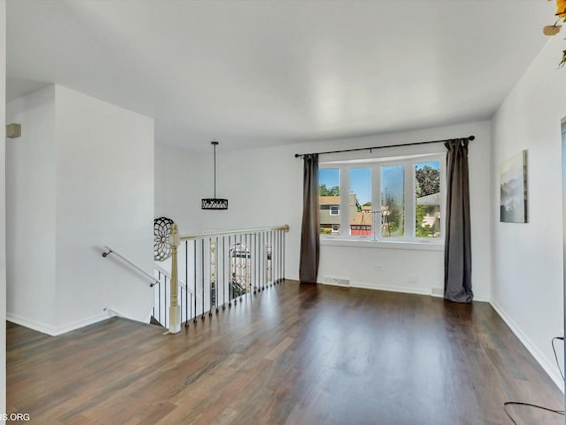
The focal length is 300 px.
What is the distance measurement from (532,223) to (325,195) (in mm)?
2928

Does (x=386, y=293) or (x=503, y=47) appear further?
(x=386, y=293)

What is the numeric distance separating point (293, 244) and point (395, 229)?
5.49 ft

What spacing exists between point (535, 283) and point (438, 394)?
133 centimetres

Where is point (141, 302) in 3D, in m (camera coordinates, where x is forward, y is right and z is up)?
(3.71, -1.80, -1.14)

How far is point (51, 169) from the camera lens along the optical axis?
2.82 m

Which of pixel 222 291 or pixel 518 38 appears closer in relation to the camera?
pixel 518 38

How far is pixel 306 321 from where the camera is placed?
323 centimetres

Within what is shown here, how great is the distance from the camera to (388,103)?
3.26 metres

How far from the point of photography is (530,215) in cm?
256

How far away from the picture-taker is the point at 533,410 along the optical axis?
1.81 meters

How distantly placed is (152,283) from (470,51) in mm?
4109

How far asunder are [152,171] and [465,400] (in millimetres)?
3874

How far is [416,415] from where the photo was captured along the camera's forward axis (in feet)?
5.74

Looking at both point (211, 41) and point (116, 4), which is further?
point (211, 41)

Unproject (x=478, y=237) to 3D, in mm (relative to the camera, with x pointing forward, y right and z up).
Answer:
(4023, 2619, -334)

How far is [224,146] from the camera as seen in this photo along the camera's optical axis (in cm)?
538

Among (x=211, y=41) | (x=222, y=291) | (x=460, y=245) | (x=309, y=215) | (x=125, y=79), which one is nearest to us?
(x=211, y=41)

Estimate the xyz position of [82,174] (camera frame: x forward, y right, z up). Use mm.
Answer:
(3028, -2099, 394)

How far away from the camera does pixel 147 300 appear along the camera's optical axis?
3.80 metres

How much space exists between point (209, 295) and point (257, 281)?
157cm

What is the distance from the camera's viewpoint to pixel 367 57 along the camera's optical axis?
2.30m

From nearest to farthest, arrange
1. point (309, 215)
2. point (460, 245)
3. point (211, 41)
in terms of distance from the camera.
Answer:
point (211, 41)
point (460, 245)
point (309, 215)
